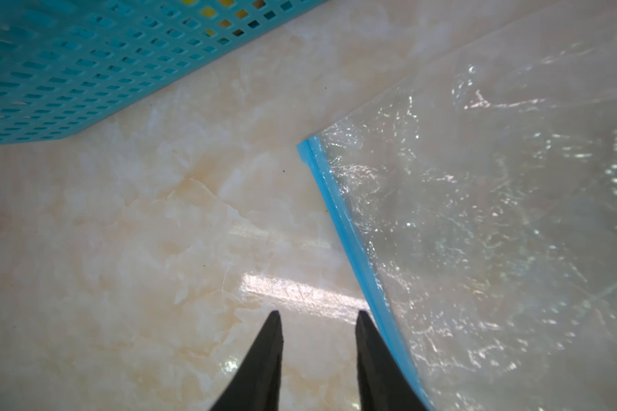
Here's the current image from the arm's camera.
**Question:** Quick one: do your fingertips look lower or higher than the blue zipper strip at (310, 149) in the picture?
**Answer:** Lower

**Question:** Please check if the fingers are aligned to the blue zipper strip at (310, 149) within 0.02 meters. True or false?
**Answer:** False

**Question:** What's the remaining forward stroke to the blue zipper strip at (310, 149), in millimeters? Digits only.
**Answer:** 79

